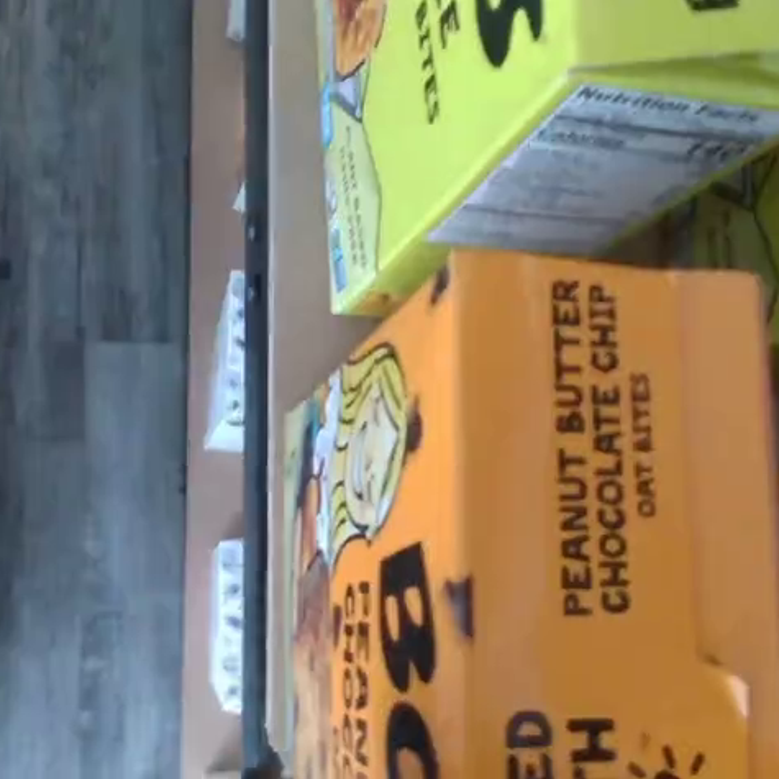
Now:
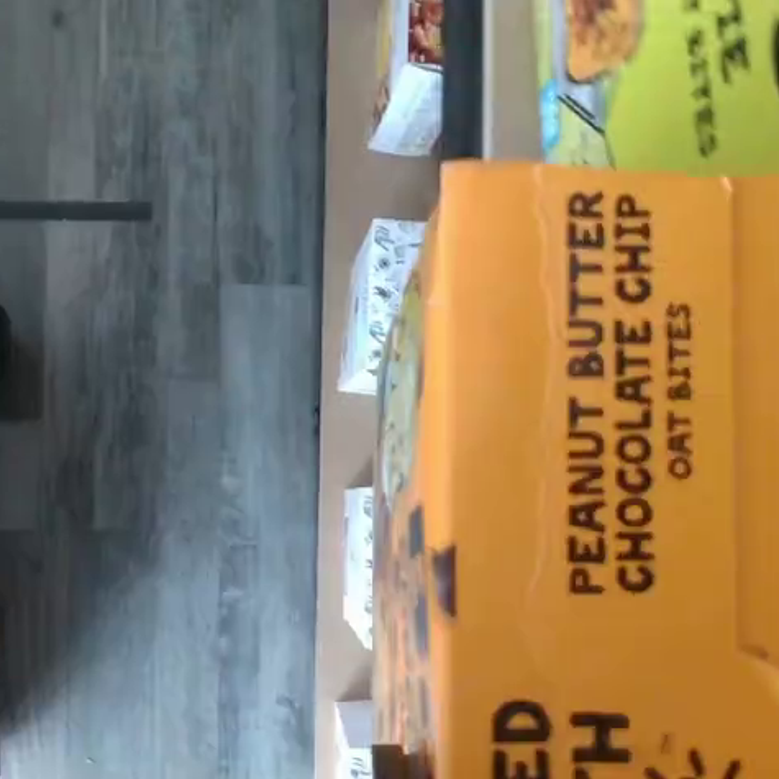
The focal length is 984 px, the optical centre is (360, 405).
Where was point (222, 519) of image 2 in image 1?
[84, 585]
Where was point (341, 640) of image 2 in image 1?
[209, 710]
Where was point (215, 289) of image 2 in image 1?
[79, 346]
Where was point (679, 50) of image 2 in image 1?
[411, 26]
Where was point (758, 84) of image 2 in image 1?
[466, 41]
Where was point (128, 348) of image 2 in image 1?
out of view
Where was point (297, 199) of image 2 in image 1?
[164, 258]
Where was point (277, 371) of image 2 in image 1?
[144, 430]
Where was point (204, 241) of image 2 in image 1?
[66, 300]
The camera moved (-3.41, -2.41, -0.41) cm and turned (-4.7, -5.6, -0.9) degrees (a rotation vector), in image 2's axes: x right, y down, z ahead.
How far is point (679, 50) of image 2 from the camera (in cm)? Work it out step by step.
Match in image 1: (411, 26)
Lens distortion: small
Without the rotation = (411, 26) rotated by (4.7, 5.6, 0.9) degrees = (519, -73)
Shift in x = 519 - 679 = -160 px
Pixels from centre = 519 - 360 = 159 px
Depth = (focal length * move right - pixels from centre * move ahead) / shift = (984 * (-3.41) - 159 * (-0.41)) / (-160) = (-3355.44 - (-65.19)) / (-160) = -3290.25 / (-160) = 20.6 cm
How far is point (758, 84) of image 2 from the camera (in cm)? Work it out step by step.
Match in image 1: (466, 41)
Lens distortion: small
Without the rotation = (466, 41) rotated by (4.7, 5.6, 0.9) degrees = (577, -58)
Shift in x = 577 - 758 = -181 px
Pixels from centre = 577 - 360 = 217 px
Depth = (focal length * move right - pixels from centre * move ahead) / shift = (984 * (-3.41) - 217 * (-0.41)) / (-181) = (-3355.44 - (-88.97)) / (-181) = -3266.47 / (-181) = 18.0 cm
